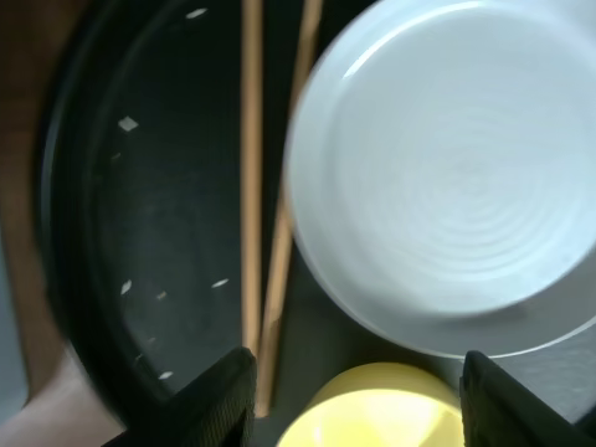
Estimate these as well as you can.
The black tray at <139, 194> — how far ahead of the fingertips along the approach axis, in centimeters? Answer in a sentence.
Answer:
Looking down the gripper's axis, the fingertips are behind the black tray at <139, 194> by 14.2 centimeters.
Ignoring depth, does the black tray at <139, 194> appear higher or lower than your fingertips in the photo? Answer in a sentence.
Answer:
In the photo, the black tray at <139, 194> appears higher than the fingertips.
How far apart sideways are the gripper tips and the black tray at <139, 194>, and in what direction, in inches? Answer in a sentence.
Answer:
Taken left-right from the claw, the black tray at <139, 194> is located 4.9 inches to the left.
